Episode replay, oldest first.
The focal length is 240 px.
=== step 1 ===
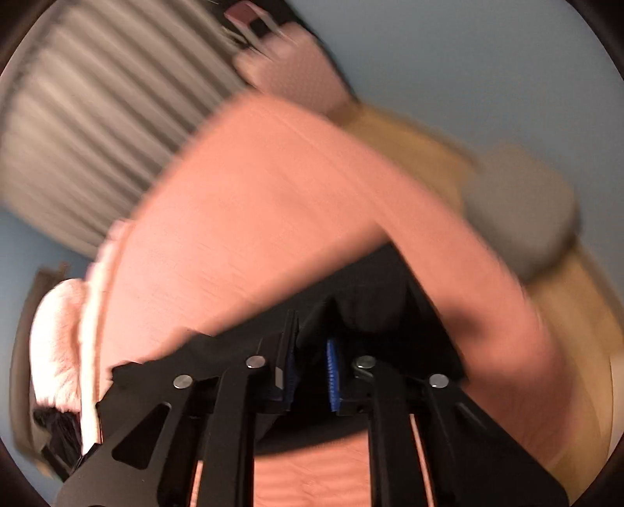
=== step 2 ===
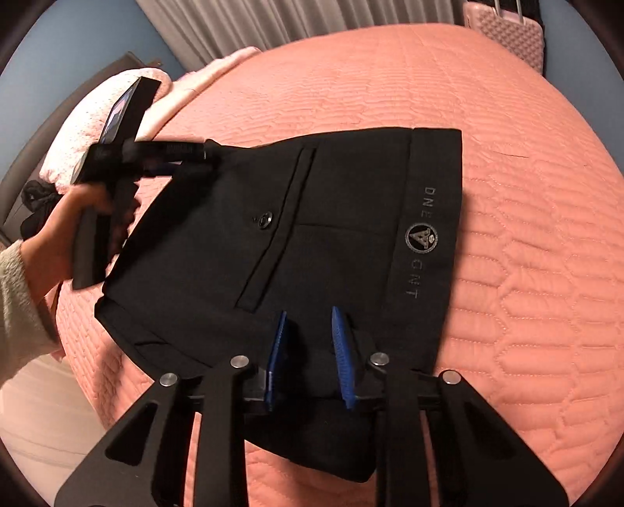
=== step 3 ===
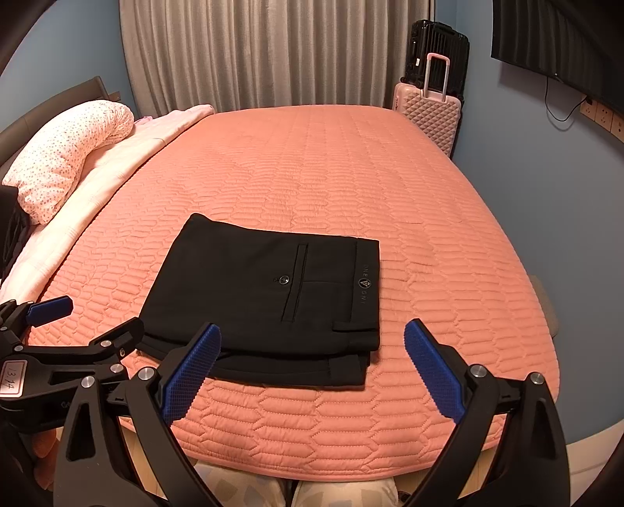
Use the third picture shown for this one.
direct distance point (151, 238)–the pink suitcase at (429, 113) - 162.7 cm
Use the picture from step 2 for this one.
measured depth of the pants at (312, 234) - 16.4 cm
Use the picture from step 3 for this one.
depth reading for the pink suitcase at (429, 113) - 125.1 cm
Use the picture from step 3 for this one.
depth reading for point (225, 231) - 45.2 cm
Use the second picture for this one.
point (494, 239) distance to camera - 14.2 cm
